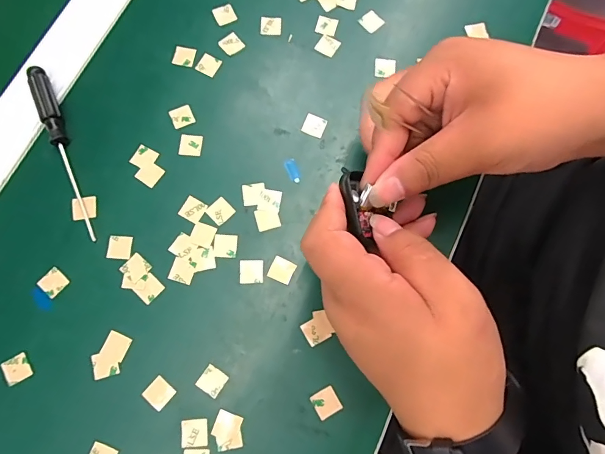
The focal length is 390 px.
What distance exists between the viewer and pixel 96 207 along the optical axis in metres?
0.27

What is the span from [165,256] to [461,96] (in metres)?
0.20

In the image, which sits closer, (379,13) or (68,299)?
(68,299)

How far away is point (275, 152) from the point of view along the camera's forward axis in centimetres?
28.2

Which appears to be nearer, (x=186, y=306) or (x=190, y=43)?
(x=186, y=306)

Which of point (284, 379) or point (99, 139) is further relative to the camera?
point (99, 139)

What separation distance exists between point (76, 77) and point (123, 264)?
0.14 metres

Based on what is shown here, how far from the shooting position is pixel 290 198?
27.4cm

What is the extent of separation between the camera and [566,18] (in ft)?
3.43

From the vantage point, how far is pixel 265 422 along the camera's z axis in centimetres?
23.9

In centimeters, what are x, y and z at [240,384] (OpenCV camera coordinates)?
(-3.8, 9.8, 24.2)

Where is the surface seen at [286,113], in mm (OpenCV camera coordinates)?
(-12, -83, 289)

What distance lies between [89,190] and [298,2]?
213 mm

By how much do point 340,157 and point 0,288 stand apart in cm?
24.2

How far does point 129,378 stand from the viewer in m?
0.24

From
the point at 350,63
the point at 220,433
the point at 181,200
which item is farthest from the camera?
the point at 350,63

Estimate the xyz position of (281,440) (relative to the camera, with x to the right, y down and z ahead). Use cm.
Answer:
(-1.3, 13.0, 23.8)

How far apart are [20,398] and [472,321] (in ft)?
0.87

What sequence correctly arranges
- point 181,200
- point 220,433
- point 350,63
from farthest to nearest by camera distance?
point 350,63 > point 181,200 > point 220,433

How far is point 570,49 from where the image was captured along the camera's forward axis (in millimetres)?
1083

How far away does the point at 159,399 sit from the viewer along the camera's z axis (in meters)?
0.24

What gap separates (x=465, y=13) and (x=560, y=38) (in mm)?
1003

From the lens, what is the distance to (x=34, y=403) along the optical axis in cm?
23.8
